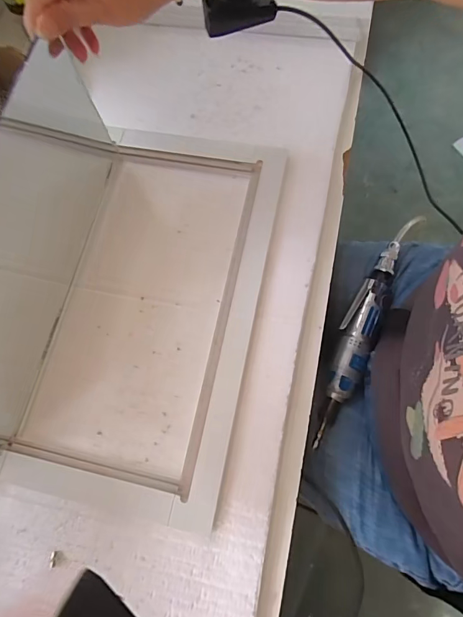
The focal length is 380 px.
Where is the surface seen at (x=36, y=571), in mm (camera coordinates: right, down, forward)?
(-182, 244, 382)

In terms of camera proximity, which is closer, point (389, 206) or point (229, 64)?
point (229, 64)

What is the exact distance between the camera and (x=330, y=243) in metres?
0.448

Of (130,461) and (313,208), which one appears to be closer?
(130,461)

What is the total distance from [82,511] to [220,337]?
0.692ft

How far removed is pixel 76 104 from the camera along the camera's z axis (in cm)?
47.3

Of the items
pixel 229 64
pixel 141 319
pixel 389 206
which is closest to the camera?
pixel 141 319

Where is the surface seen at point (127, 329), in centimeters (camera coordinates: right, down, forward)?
(-11.6, 2.0, 43.2)

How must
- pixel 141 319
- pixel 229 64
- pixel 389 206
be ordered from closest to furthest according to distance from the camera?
pixel 141 319, pixel 229 64, pixel 389 206

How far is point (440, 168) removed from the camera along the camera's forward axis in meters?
1.403

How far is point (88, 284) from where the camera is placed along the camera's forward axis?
452 millimetres

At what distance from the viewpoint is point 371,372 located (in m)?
0.429

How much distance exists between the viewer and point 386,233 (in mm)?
1341

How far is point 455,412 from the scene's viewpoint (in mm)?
231

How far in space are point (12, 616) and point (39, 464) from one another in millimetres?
127

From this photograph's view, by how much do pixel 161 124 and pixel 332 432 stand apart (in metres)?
0.444

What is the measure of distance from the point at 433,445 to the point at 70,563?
1.128ft

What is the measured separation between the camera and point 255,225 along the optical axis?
0.451m

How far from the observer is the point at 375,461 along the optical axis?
418 millimetres

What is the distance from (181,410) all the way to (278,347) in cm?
11.9

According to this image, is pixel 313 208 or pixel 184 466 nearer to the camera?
pixel 184 466

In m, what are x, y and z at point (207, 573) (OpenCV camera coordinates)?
(-0.021, 0.238, 0.365)

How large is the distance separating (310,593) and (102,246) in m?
1.123
